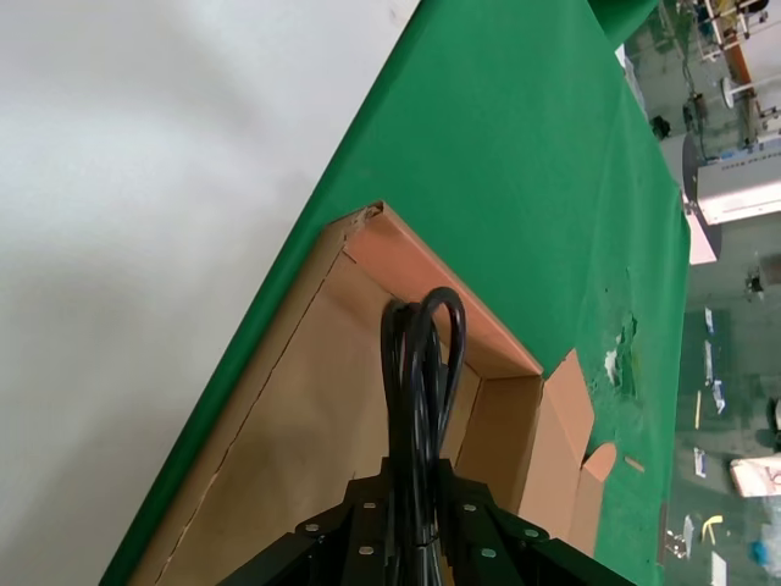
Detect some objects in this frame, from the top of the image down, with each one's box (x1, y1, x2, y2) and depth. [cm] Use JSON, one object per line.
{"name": "green cloth", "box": [104, 0, 688, 585], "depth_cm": 45.0}
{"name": "cardboard box", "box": [132, 204, 615, 585], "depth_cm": 25.7}

